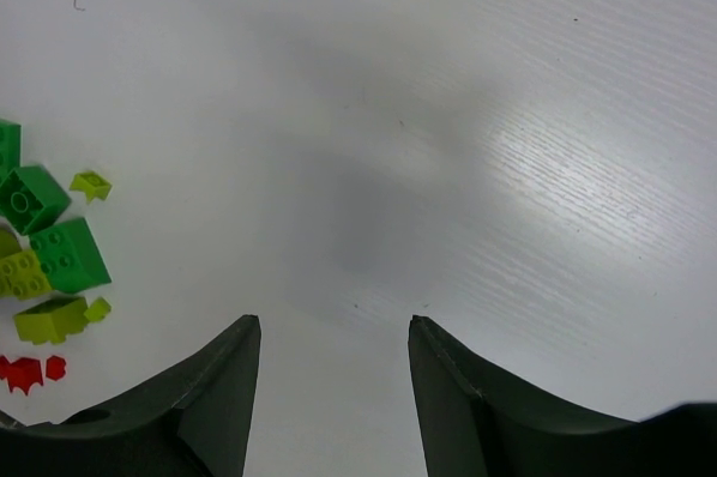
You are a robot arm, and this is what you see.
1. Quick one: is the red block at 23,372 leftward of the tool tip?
yes
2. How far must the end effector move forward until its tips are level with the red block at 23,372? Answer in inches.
3.3
